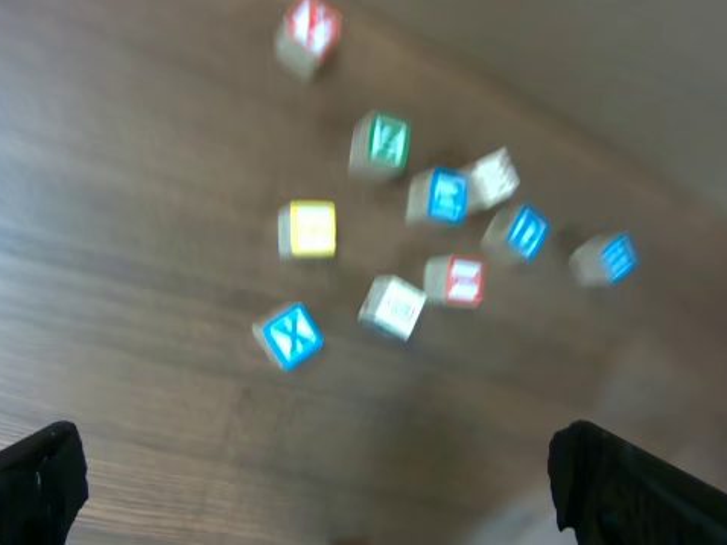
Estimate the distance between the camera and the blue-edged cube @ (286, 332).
About 0.309 meters
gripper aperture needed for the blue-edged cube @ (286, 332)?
About 0.034 meters
